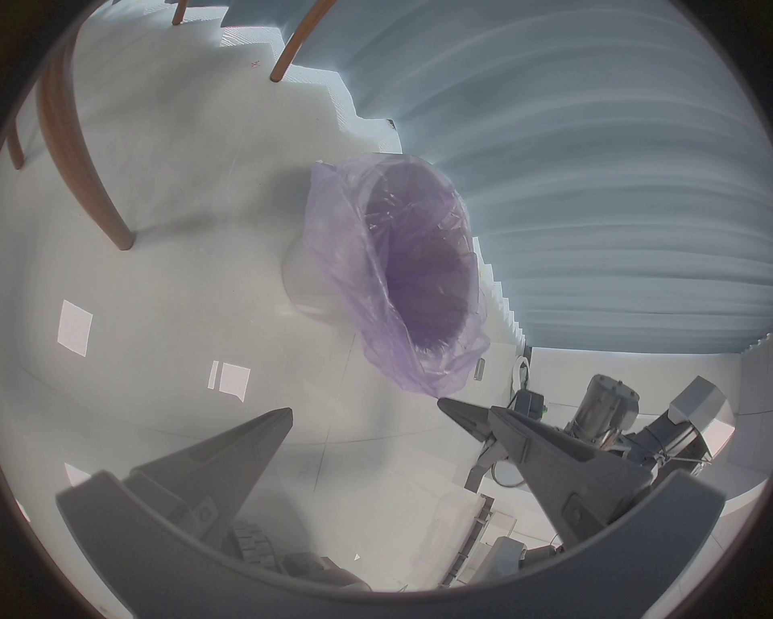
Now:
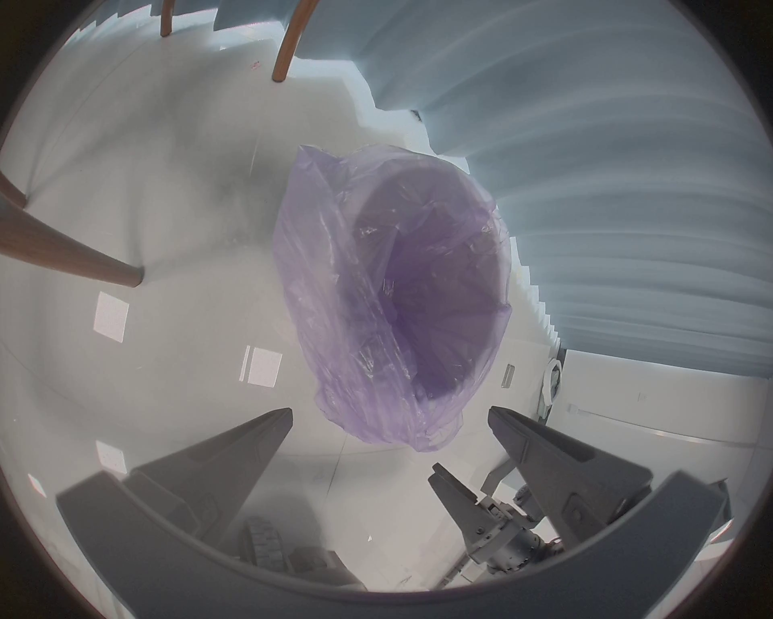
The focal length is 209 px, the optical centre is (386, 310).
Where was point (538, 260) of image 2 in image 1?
[502, 258]
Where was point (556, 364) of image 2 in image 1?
[523, 361]
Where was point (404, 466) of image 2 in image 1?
[389, 459]
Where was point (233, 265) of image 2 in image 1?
[224, 239]
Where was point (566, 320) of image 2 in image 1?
[529, 315]
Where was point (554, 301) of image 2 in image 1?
[517, 296]
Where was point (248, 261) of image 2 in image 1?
[239, 236]
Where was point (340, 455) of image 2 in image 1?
[325, 445]
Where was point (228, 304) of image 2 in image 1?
[216, 277]
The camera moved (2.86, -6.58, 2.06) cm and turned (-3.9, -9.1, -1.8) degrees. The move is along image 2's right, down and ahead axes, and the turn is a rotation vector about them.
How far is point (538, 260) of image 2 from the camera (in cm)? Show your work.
Match in image 1: (502, 258)
Lens distortion: too large to triangulate
Depth by eye: about 70.5 cm
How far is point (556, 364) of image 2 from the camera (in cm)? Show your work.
Match in image 1: (523, 361)
Lens distortion: too large to triangulate
Depth by eye: about 147.8 cm
